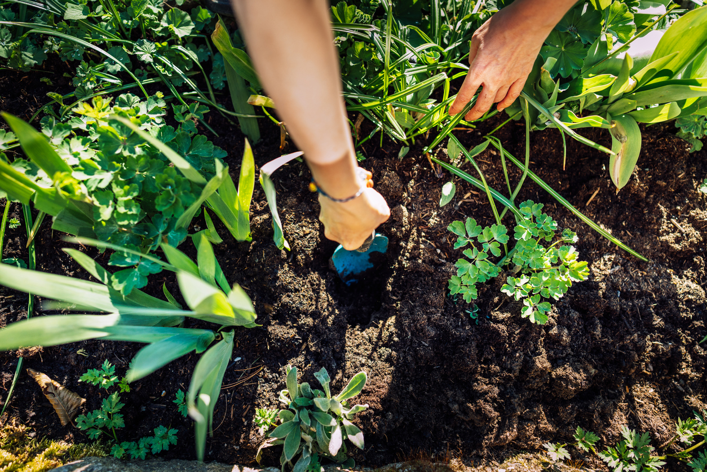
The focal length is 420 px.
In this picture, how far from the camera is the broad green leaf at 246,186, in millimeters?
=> From the lens, the broad green leaf at 246,186 is about 446 mm away.
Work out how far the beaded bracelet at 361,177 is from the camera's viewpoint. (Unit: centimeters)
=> In this image, the depth of the beaded bracelet at 361,177 is roughly 39.3 cm.
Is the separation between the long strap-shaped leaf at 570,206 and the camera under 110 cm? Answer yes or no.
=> Yes
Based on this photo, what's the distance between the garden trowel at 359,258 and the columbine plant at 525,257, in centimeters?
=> Measured point to point, the garden trowel at 359,258 and the columbine plant at 525,257 are 19.9 cm apart.
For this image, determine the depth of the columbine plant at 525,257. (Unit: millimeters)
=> In this image, the depth of the columbine plant at 525,257 is roughly 501 mm.
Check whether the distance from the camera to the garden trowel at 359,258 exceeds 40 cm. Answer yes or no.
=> Yes
